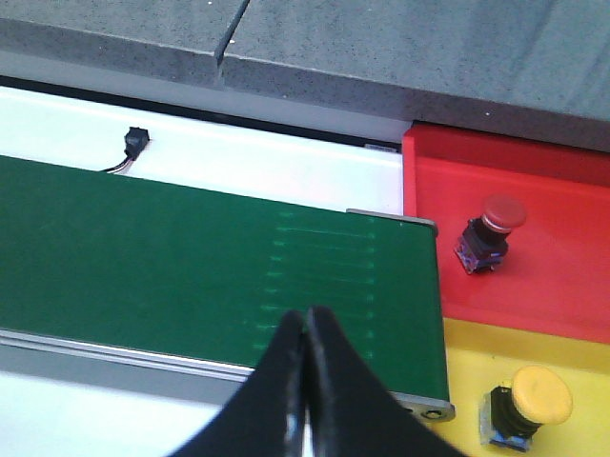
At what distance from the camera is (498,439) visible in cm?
32.3

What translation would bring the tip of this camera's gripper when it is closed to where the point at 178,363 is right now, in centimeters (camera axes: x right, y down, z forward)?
(-8.2, 5.9, 17.7)

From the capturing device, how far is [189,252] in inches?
13.61

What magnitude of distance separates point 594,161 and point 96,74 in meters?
0.564

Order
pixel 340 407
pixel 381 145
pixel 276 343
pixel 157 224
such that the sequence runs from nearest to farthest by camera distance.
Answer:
pixel 340 407 → pixel 276 343 → pixel 157 224 → pixel 381 145

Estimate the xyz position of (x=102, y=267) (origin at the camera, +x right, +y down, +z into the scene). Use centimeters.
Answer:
(-14.5, 3.4, 33.1)

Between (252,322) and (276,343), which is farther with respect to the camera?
(252,322)

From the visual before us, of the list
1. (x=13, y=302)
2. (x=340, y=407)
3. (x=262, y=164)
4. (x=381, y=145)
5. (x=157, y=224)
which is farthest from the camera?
(x=381, y=145)

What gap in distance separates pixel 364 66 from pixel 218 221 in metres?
0.245

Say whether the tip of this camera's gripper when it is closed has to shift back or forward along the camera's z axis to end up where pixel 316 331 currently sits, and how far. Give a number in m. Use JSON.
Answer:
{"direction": "back", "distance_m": 0.018}

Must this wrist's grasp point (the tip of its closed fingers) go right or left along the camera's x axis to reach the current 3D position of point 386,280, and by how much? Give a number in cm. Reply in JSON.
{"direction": "right", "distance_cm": 5.7}

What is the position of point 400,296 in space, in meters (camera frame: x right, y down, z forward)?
(0.067, 0.056, 0.337)

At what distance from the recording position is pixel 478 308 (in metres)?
0.412

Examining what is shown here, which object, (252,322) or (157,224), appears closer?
(252,322)

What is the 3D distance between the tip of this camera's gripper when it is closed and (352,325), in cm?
20.8

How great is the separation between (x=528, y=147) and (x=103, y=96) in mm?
491

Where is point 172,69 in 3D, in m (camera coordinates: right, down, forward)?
(-0.145, -0.160, 0.503)

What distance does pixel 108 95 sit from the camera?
1.844 feet

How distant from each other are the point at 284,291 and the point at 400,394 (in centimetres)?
10.2

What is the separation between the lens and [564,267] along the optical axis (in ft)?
1.489

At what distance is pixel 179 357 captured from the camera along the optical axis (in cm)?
29.4

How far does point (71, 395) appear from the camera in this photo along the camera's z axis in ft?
1.108

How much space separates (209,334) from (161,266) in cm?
6.6

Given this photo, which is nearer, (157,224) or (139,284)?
(139,284)

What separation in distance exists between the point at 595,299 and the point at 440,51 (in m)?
0.302

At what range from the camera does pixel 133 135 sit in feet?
1.651

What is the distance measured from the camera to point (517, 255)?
18.03 inches
